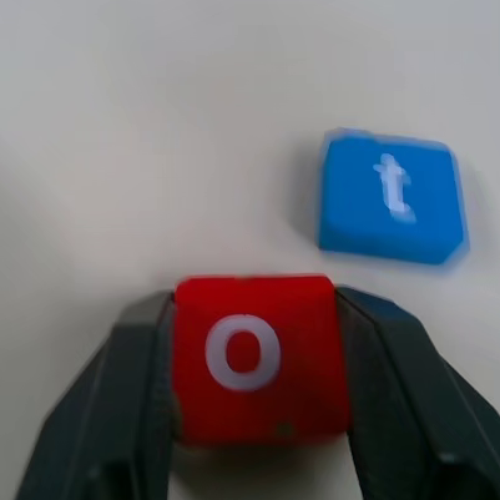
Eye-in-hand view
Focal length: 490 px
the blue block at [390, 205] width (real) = 3.2 cm
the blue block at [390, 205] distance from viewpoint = 11.1 cm
